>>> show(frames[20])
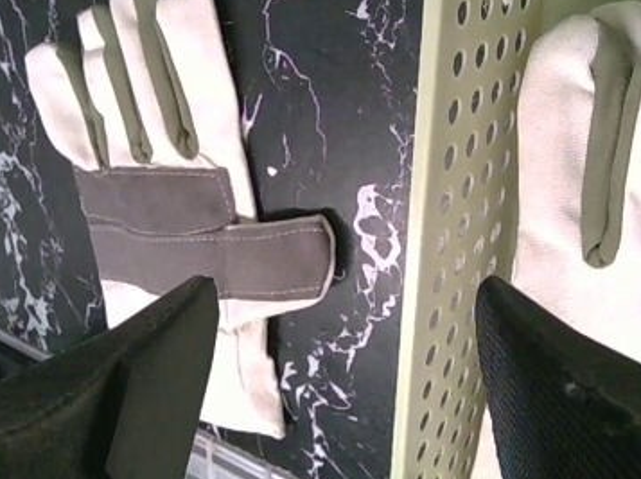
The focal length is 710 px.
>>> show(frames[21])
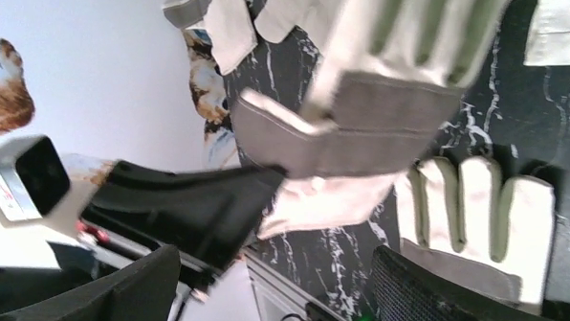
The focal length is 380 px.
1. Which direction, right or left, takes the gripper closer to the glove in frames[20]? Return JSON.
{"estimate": "left"}
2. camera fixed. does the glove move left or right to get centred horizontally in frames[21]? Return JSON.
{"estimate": "left"}
